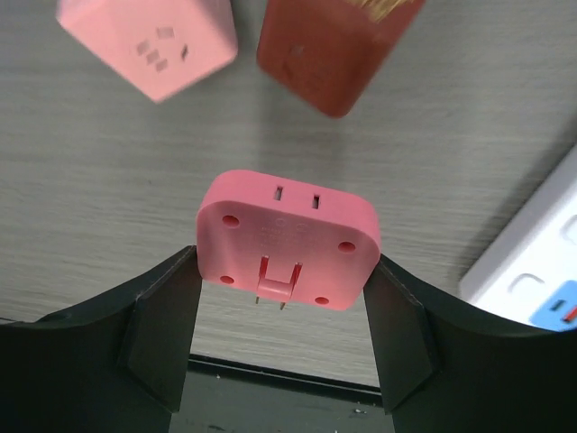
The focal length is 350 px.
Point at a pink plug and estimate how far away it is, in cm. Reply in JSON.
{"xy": [283, 239], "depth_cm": 12.1}
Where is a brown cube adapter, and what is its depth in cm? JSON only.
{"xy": [323, 47], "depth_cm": 15.1}
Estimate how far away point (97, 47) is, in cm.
16.7
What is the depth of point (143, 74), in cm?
18.5
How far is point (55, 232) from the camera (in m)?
0.30
